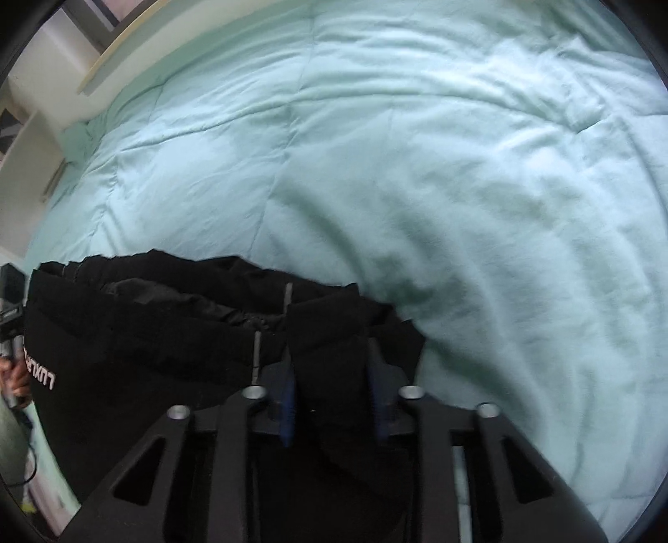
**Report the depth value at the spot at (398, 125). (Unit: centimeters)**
17.8

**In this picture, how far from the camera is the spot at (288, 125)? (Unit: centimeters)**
21.9

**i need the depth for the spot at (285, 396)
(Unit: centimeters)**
8.2

